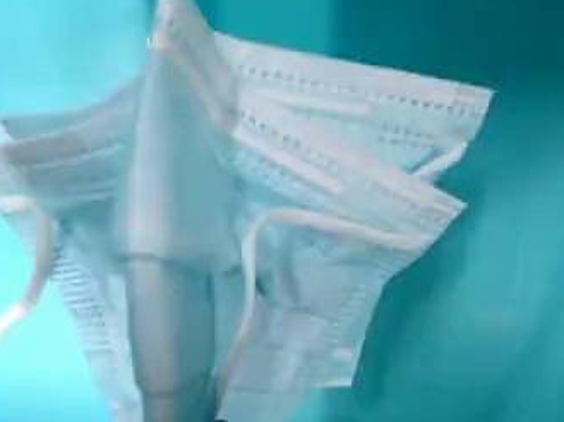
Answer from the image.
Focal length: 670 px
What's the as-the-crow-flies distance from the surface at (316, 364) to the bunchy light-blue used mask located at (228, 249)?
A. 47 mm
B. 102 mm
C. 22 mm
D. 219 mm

A

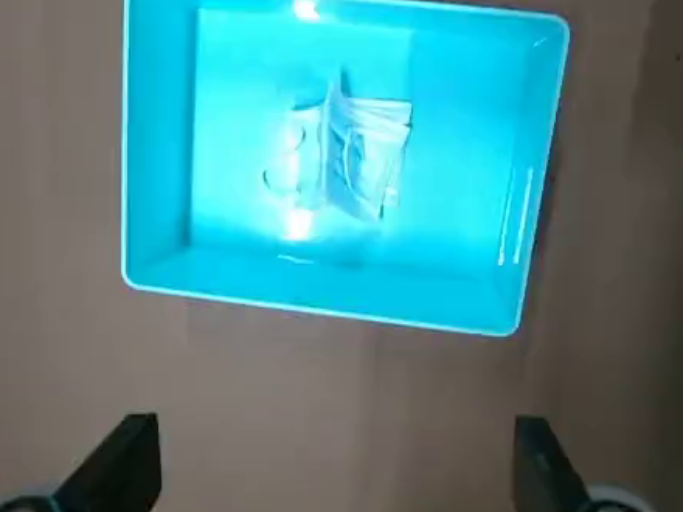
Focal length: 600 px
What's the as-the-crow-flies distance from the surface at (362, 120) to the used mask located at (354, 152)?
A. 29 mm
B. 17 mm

A

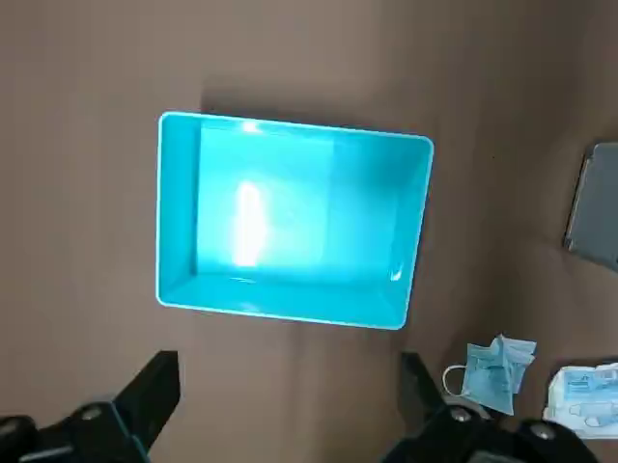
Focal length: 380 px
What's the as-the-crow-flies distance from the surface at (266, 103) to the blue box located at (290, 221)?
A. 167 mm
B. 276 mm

A

